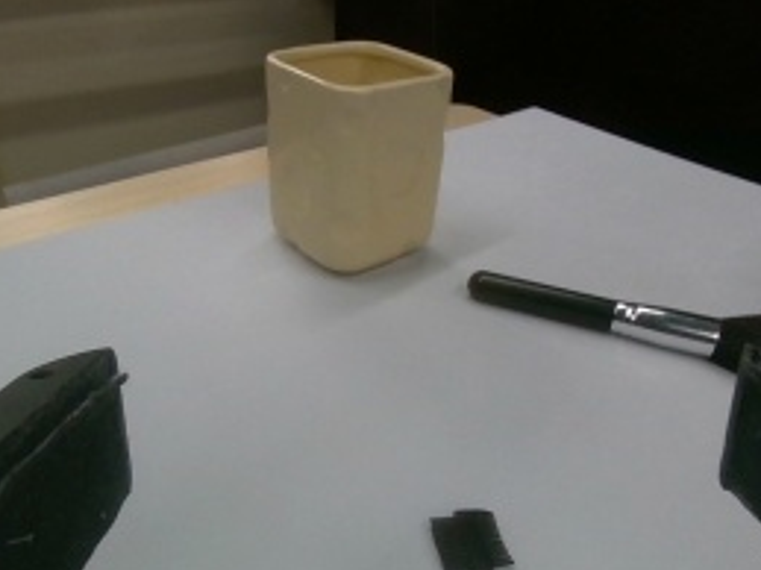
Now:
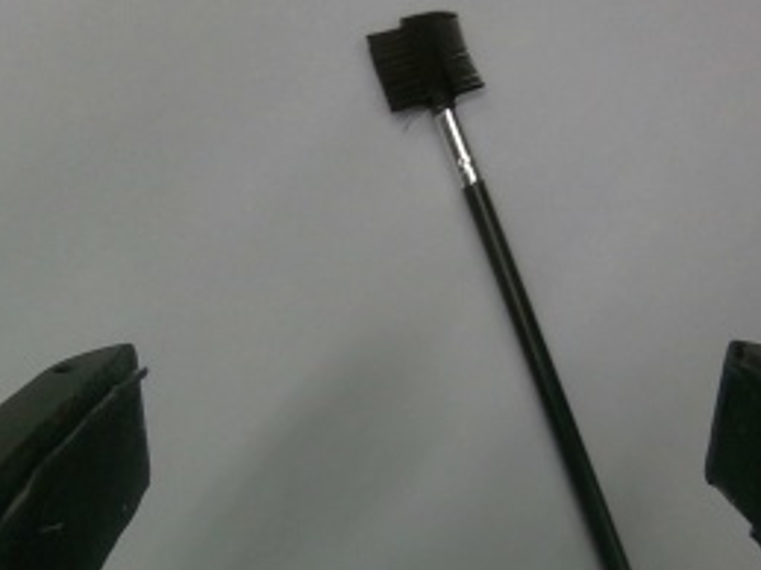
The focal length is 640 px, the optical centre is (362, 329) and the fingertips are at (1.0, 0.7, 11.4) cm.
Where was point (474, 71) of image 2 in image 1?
[506, 552]
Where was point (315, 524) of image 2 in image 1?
out of view
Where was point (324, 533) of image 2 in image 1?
out of view
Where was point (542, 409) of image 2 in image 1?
out of view
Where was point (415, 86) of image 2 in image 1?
[463, 557]
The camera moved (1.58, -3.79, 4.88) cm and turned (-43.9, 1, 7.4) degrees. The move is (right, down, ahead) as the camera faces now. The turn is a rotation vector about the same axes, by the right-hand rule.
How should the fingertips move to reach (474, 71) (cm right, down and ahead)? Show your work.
In image 1: (506, 552)
Lens distortion: small
Without the rotation = (506, 552) rotated by (43.9, -1, -7.4) degrees = (495, 14)
Shift in y = 14 - 71 = -57 px
Pixels from centre = 14 - 329 = -315 px
Depth = (focal length * move down - pixels from centre * move ahead) / shift = (640 * (-3.79) - (-315) * 4.88) / (-57) = (-2425.6 - (-1537.2)) / (-57) = -888.4 / (-57) = 15.6 cm
Right of the camera = (x - centre x) * depth / focal length = (474 - 362) * 15.6 / 640 = 2.7 cm
Down from the camera = (y - centre y) * depth / focal length = (71 - 329) * 15.6 / 640 = -6.3 cm
Offset = (right, down, depth) - fingertips = (2.7, -6.3, 15.6) - (1.0, 0.7, 11.4) = (1.7, -7.0, 4.2) cm
Is that point where the fingertips would close? no
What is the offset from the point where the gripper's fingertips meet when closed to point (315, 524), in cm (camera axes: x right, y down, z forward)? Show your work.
In image 1: out of view, so can't triangulate
Depth ≈ 14.9 cm
Right of the camera = (x - centre x) * depth / focal length = (315 - 362) * 14.9 / 640 = -1.1 cm
Down from the camera = (y - centre y) * depth / focal length = (524 - 329) * 14.9 / 640 = 4.5 cm
Offset = (right, down, depth) - fingertips = (-1.1, 4.5, 14.9) - (1.0, 0.7, 11.4) = (-2.1, 3.8, 3.5) cm
Is that point where the fingertips would close? no
